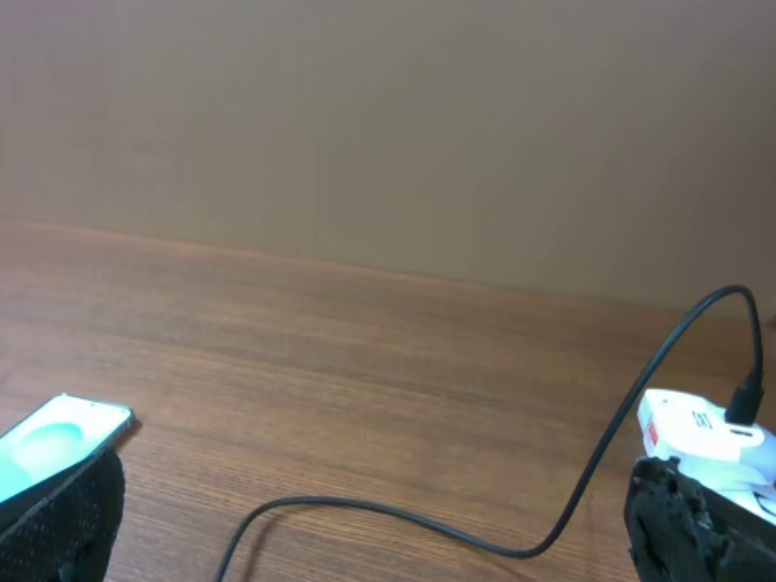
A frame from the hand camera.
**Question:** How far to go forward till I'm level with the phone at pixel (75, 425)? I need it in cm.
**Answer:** 21.0 cm.

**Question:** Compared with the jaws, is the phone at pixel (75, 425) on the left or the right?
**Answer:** Left.

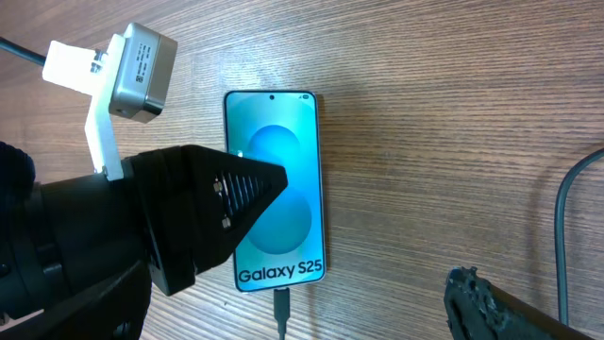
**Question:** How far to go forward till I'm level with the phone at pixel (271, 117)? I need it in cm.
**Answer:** 14.0 cm.

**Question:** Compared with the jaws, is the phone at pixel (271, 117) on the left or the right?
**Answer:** Left.

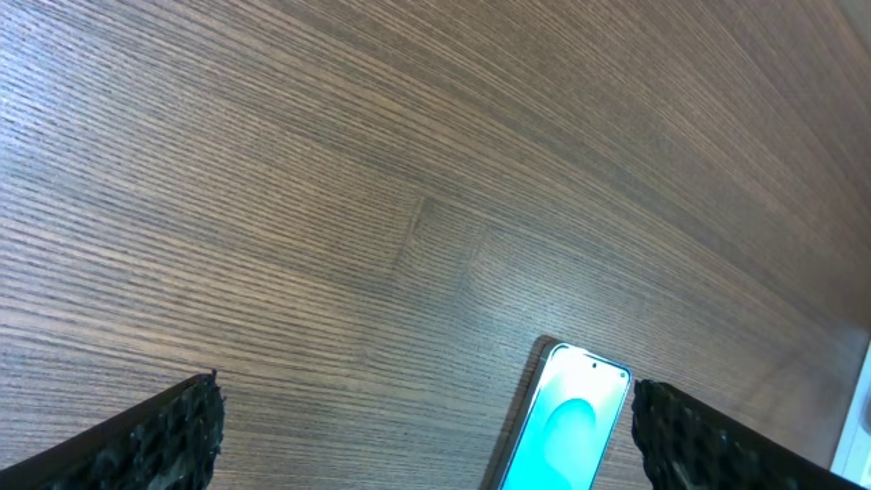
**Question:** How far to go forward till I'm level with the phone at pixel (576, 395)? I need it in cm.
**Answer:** 11.8 cm.

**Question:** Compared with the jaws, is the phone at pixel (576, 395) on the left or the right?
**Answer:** Right.

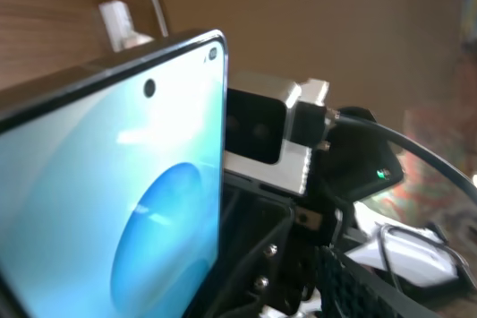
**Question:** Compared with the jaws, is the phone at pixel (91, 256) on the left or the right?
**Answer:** Left.

